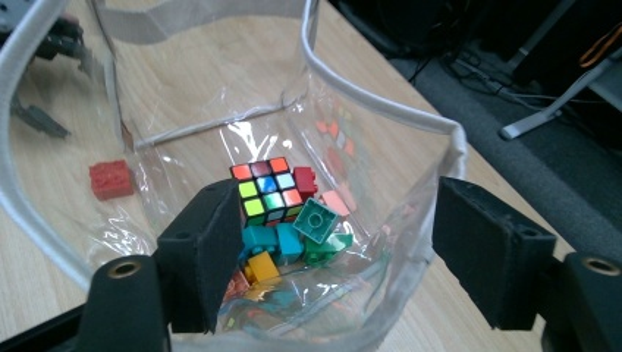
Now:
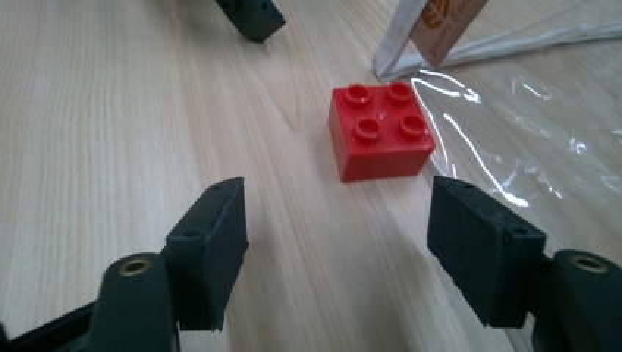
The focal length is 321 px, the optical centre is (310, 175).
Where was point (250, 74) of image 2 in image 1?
[56, 157]
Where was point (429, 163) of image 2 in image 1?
[140, 190]
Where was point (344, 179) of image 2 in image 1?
[100, 200]
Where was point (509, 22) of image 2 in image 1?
[201, 115]
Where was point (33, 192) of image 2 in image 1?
out of view
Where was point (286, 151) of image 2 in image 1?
[74, 192]
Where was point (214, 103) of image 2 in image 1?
[37, 174]
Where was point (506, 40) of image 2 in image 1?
[195, 125]
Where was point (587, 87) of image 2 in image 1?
[224, 146]
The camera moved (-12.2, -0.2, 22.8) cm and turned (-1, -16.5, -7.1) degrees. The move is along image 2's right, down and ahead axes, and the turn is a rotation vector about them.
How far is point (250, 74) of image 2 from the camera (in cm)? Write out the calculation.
Match in image 1: (56, 157)
Lens distortion: small
With the camera's turn undone = (56, 157) rotated by (1, 16.5, 7.1) degrees = (184, 133)
Parallax in x = 184 - 250 = -66 px
Pixels from centre = 184 - 310 = -126 px
Depth = (focal length * move right - pixels from centre * move ahead) / parallax = (321 * (-12.2) - (-126) * 22.8) / (-66) = (-3916.2 - (-2872.8)) / (-66) = -1043.4 / (-66) = 15.8 cm
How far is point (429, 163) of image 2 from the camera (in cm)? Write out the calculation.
Match in image 1: (140, 190)
Lens distortion: small
With the camera's turn undone = (140, 190) rotated by (1, 16.5, 7.1) degrees = (245, 170)
Parallax in x = 245 - 429 = -184 px
Pixels from centre = 245 - 310 = -65 px
Depth = (focal length * move right - pixels from centre * move ahead) / parallax = (321 * (-12.2) - (-65) * 22.8) / (-184) = (-3916.2 - (-1482)) / (-184) = -2434.2 / (-184) = 13.2 cm
